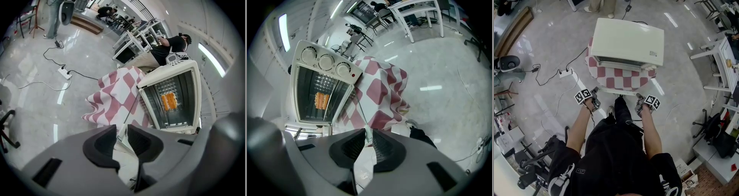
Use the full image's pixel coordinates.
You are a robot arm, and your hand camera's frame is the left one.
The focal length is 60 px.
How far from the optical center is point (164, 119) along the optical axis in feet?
1.035

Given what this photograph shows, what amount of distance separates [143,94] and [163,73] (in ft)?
0.422

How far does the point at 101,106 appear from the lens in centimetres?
31.5

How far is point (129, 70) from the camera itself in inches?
11.59

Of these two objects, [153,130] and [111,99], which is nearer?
[153,130]

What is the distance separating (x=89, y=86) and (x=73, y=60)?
0.595 m

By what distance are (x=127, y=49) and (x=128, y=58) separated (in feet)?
1.037

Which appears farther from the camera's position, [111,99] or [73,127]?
[73,127]

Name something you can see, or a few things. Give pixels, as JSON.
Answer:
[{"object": "handle", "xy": [120, 135]}]

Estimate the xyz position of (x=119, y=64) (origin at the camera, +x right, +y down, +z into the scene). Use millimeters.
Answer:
(-79, -968, 1584)

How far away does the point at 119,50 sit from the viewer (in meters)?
1.228

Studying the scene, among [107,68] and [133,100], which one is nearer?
[133,100]

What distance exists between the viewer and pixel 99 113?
260 mm

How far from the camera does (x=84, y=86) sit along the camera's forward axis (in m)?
0.783

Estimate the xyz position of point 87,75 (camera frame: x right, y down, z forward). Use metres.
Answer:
(-0.580, -0.363, 0.866)

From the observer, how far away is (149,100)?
293 mm

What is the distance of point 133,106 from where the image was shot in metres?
0.223

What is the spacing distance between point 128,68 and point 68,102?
818 mm
